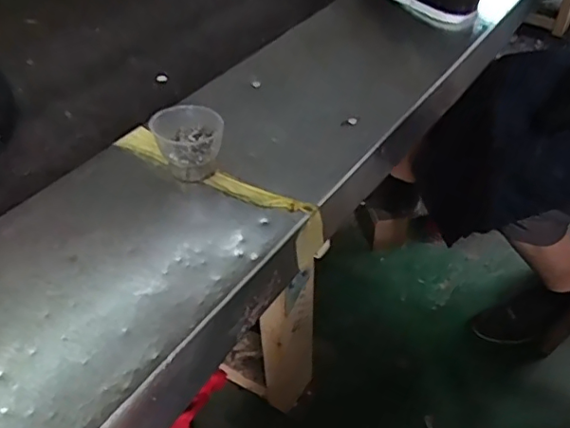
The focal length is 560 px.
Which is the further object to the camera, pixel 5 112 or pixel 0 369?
pixel 5 112

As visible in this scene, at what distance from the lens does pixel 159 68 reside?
0.800 metres

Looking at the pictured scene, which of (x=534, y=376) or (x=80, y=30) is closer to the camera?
(x=80, y=30)

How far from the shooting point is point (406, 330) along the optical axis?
4.051 ft

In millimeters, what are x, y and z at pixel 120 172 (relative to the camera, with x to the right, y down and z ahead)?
(-154, -36, 568)

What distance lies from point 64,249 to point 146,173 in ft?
0.372

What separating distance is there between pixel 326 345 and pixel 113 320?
811mm

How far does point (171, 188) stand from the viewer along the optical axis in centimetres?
55.2

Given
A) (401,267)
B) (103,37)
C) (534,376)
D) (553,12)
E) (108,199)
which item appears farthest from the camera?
(553,12)

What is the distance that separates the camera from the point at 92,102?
29.29 inches

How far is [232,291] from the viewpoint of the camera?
1.481 ft

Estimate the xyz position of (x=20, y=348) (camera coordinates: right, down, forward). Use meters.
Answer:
(-0.189, 0.100, 0.421)

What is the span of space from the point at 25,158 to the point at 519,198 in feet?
2.459

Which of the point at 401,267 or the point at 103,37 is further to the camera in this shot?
the point at 401,267

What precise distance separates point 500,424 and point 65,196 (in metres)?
0.951

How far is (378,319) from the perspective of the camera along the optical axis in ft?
4.084

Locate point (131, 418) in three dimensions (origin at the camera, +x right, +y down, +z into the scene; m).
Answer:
(-0.103, 0.141, 0.381)

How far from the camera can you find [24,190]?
631mm

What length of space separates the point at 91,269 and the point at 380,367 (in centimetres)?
83.0

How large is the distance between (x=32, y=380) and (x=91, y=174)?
0.223 m

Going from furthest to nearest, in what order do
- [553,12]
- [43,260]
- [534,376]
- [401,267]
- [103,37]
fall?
[553,12] > [401,267] > [534,376] > [103,37] > [43,260]

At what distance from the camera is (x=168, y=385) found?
402 millimetres

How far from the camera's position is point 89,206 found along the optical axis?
527 mm
